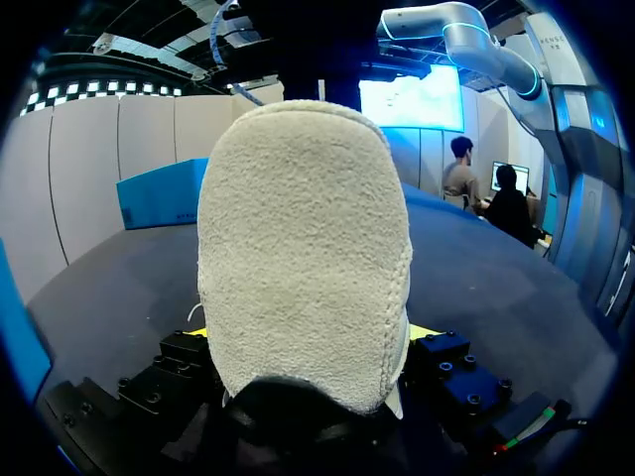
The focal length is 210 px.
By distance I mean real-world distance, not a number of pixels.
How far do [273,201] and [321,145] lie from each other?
0.057 feet

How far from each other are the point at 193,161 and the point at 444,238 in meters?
0.487

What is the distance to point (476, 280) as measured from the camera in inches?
6.98

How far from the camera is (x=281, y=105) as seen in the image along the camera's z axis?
46mm

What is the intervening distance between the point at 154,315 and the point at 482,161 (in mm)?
2860

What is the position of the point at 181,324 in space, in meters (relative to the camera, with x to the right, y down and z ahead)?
(-0.112, 0.068, 0.139)

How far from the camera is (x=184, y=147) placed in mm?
1986

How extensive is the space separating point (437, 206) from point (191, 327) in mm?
560

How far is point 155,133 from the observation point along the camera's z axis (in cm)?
163.3

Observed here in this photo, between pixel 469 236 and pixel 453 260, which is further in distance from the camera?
pixel 469 236

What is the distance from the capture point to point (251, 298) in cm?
4.8

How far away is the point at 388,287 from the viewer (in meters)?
0.048

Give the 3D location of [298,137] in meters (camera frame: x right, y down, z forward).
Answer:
(-0.004, -0.024, 0.044)

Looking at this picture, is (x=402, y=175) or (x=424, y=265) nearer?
(x=424, y=265)

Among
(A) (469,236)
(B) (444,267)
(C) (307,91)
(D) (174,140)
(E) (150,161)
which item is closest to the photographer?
(C) (307,91)

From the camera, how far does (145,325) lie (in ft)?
0.423

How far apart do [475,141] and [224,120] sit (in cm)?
311.2

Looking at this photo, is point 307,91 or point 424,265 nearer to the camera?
point 307,91

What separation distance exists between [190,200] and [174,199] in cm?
4.6

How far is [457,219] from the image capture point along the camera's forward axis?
1.240 ft

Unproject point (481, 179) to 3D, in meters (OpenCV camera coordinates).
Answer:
(2.000, -0.758, 1.866)

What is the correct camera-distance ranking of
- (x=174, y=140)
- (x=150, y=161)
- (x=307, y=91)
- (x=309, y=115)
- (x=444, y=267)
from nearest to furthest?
(x=309, y=115), (x=307, y=91), (x=444, y=267), (x=150, y=161), (x=174, y=140)

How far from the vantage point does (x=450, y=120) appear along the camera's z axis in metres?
1.299
